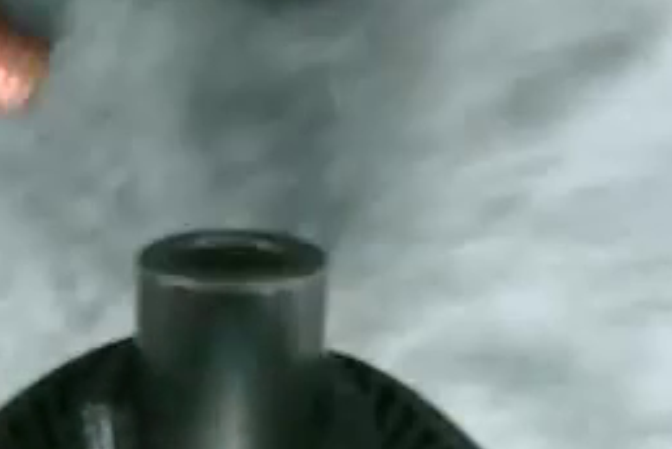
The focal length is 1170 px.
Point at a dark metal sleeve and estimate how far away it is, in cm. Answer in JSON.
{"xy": [232, 304], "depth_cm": 10.7}
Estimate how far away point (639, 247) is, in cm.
12.9
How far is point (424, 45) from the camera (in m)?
0.12
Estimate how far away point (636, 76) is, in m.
0.12
